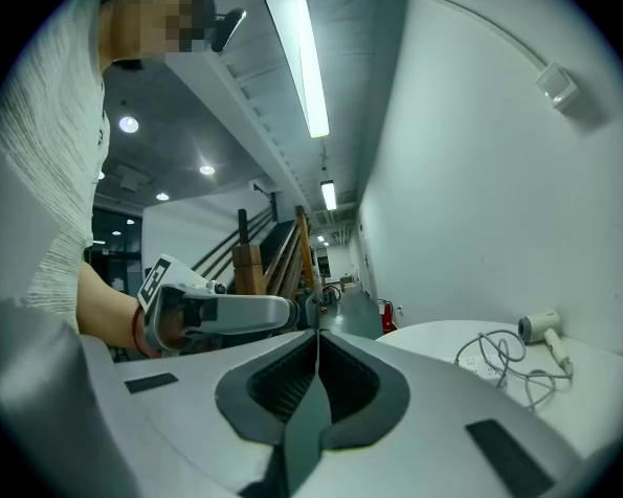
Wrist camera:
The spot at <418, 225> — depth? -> 97 centimetres
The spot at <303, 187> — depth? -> 282 centimetres
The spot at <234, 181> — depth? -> 301 centimetres
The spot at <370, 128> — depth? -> 141 centimetres
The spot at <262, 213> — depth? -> 409 centimetres
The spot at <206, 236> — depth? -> 229 centimetres
